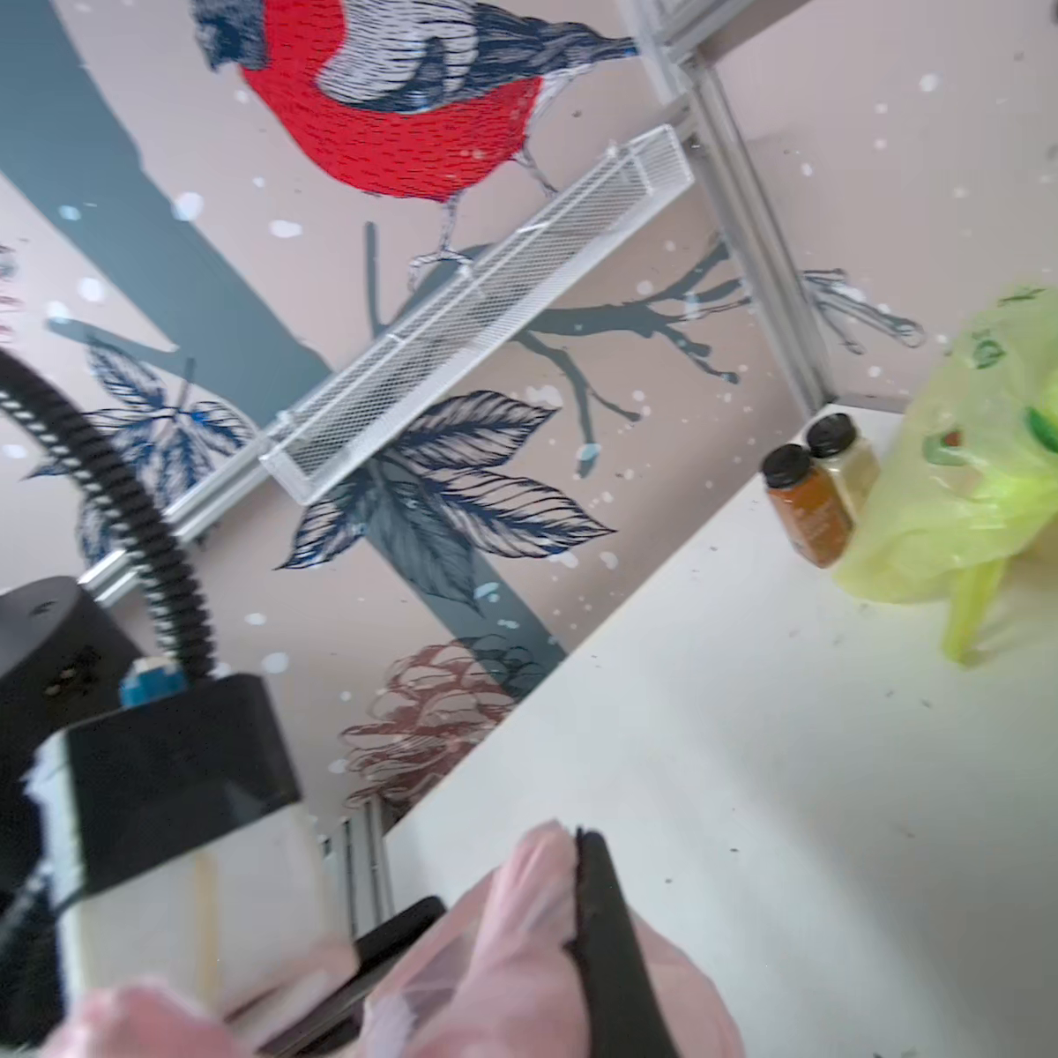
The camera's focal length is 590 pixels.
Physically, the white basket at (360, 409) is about 45.2 cm in length.
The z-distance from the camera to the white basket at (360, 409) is 55.1 cm.
